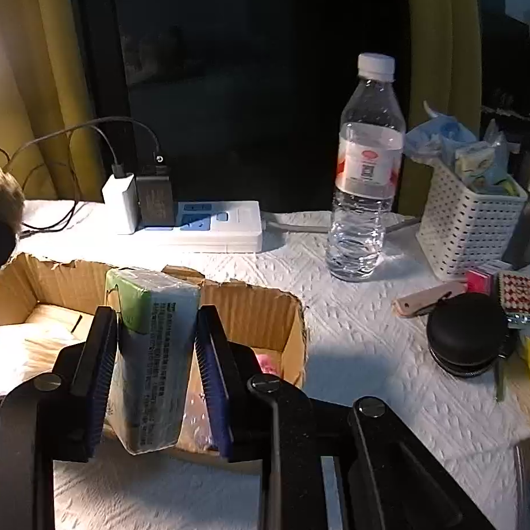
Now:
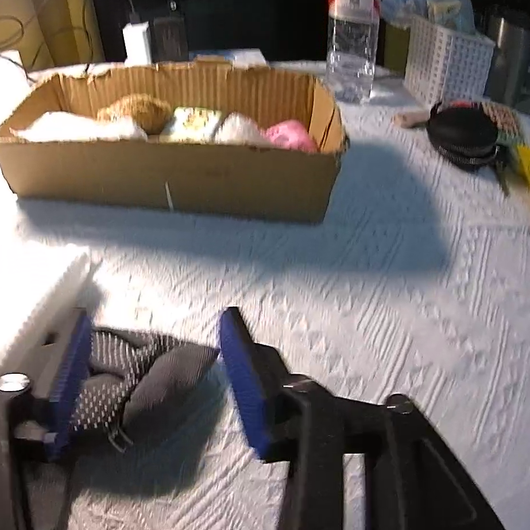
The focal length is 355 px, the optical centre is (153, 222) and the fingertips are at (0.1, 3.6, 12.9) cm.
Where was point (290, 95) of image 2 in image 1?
[267, 314]
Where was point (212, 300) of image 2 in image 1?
out of view
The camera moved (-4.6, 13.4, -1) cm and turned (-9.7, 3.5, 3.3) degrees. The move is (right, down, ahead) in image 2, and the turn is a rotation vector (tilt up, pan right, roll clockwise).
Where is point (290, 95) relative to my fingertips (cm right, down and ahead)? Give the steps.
Same point in image 1: (267, 314)
Lens distortion: too large to triangulate
Depth ≈ 28.4 cm
Right of the camera ≈ 12.2 cm
Down from the camera ≈ -11.3 cm
From the fingertips = (right, down, depth) − fingertips = (12.2, -11.3, 28.4) − (0.1, 3.6, 12.9) = (12.1, -14.9, 15.5) cm
Between the fingers? no
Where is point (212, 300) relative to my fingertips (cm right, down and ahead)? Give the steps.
Same point in image 1: out of view, so can't triangulate
Depth ≈ 20.6 cm
Right of the camera = (x − centre x) × depth ÷ focal length = (212 − 153) × 20.6 ÷ 355 = 3.4 cm
Down from the camera = (y − centre y) × depth ÷ focal length = (300 − 222) × 20.6 ÷ 355 = 4.5 cm
From the fingertips = (right, down, depth) − fingertips = (3.4, 4.5, 20.6) − (0.1, 3.6, 12.9) = (3.3, 0.9, 7.7) cm
Between the fingers? no
